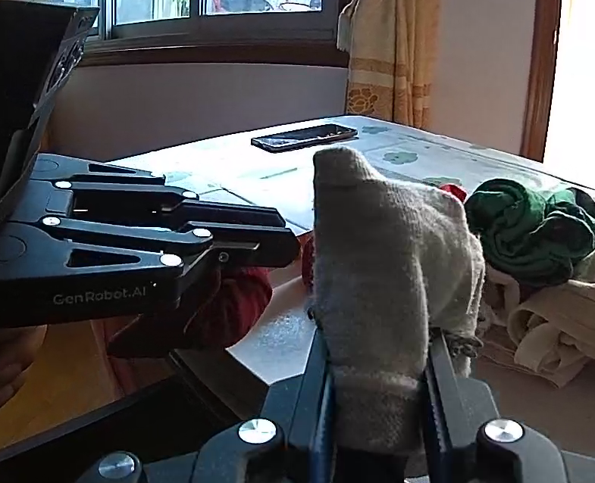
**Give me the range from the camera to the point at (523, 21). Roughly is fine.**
Estimated at 117 cm.

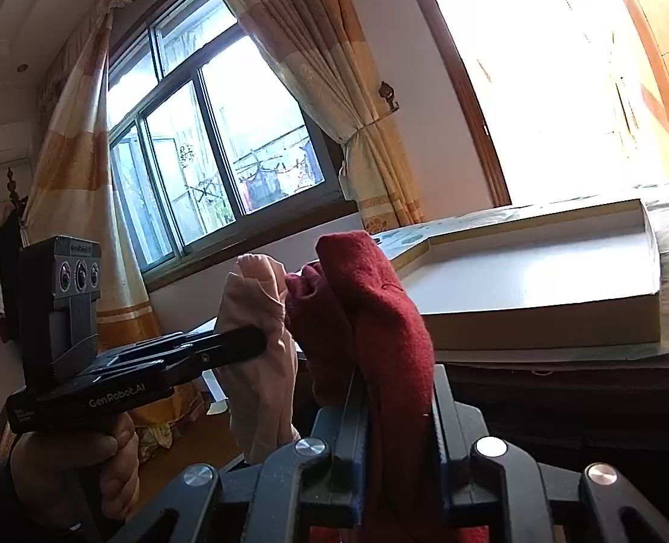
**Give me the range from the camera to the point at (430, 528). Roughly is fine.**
Estimated at 8 cm.

